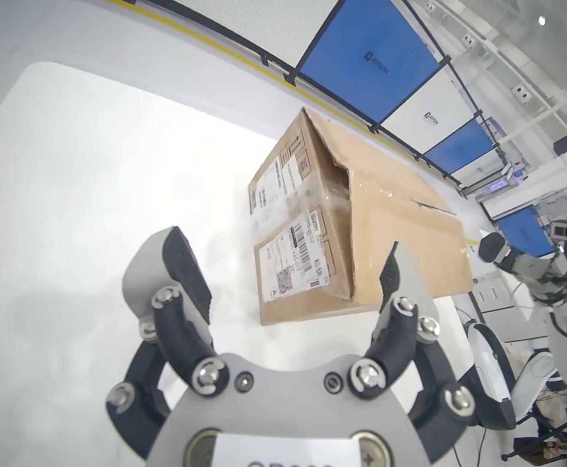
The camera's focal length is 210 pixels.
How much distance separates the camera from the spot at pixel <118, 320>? 20.2 centimetres
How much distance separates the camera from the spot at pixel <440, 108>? 299.5 centimetres
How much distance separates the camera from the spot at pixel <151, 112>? 32.7 centimetres
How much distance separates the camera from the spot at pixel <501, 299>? 228.4 centimetres
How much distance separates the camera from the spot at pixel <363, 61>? 220.6 centimetres
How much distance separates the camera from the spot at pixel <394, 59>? 222.2 centimetres
